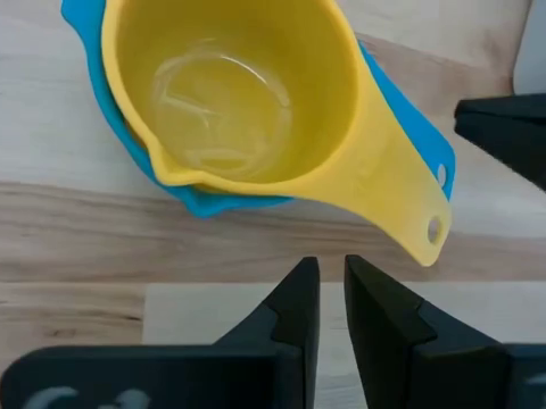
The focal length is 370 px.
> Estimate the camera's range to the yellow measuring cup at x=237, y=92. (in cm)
Approx. 15.4cm.
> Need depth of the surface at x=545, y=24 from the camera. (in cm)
Approx. 25.9cm.
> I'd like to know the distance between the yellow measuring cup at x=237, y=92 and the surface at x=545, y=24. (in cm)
Approx. 25.6cm.
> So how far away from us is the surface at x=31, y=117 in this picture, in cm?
Approx. 14.8cm.
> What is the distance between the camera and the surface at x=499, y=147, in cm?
Approx. 14.8cm.
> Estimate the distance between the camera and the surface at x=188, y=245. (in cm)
Approx. 16.3cm.
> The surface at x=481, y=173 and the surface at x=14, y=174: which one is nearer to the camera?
The surface at x=14, y=174.
